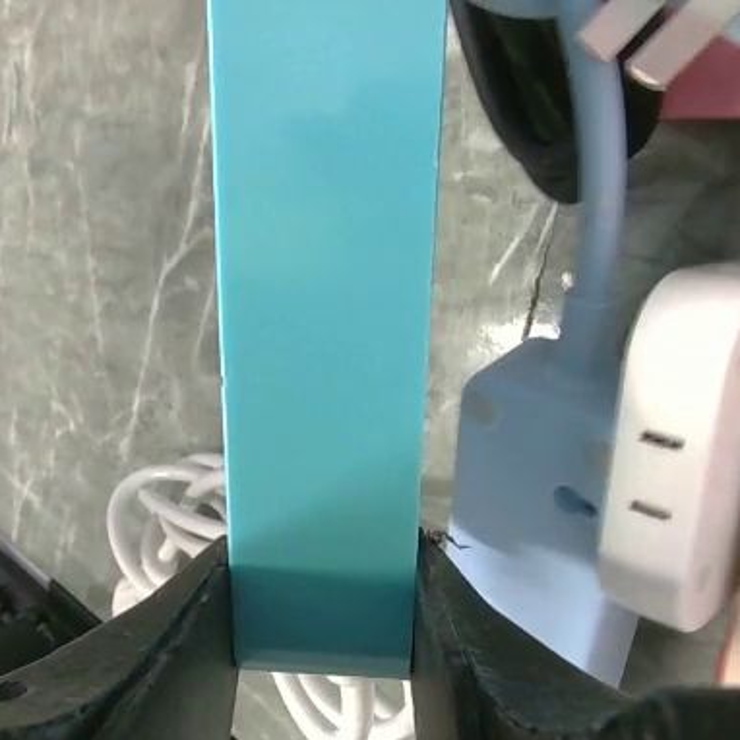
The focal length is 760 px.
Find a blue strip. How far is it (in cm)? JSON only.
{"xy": [326, 88], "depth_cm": 10.0}
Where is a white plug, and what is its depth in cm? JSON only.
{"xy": [706, 359], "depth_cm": 12.4}
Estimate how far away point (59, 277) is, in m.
0.364
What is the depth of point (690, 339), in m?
0.126
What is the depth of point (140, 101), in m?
0.287
